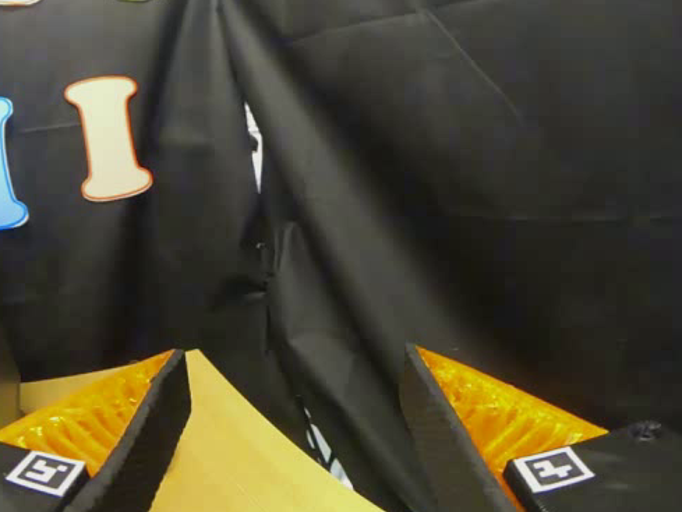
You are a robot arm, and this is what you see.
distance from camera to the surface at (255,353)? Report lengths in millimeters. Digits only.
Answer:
1109
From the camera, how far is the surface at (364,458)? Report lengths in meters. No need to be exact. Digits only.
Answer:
0.95
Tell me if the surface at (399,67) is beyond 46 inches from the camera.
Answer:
No.
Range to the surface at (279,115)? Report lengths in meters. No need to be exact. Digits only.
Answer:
0.87
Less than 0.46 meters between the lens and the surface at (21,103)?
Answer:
No.
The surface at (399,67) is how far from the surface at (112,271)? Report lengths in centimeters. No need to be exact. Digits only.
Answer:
76
